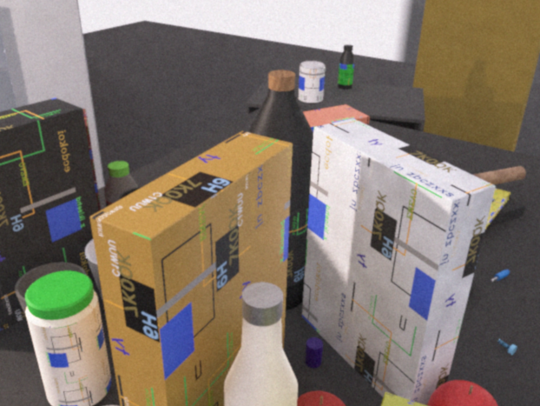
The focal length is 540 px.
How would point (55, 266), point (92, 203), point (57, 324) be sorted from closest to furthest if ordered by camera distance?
point (57, 324), point (55, 266), point (92, 203)

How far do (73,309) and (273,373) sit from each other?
223 millimetres

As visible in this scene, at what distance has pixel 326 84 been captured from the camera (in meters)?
1.789

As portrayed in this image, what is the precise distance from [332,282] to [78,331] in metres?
0.283

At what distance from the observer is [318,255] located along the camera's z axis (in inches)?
25.63

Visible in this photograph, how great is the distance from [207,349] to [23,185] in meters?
0.332

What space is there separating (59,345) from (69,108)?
296 millimetres

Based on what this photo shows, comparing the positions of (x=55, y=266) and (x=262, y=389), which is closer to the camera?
(x=262, y=389)

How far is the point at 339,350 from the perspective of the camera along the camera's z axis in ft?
2.173

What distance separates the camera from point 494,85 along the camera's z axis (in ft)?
7.959

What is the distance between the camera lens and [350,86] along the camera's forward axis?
1747mm

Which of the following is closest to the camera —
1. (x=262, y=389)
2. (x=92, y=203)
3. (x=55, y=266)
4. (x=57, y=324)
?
(x=262, y=389)

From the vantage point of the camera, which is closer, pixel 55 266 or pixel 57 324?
pixel 57 324

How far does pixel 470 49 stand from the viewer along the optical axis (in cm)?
242.0

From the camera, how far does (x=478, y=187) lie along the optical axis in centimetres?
47.4

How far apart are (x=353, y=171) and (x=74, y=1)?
5.633ft

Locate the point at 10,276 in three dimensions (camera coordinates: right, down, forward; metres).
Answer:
(-0.320, 0.090, 0.673)

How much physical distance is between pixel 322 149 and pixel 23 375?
0.428m

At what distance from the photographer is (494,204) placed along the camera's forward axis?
0.932 meters

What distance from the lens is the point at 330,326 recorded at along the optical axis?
0.667 metres

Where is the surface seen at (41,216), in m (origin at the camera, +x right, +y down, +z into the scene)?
(-0.285, 0.017, 0.679)

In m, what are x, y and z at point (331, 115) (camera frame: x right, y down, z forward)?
(0.096, -0.137, 0.850)
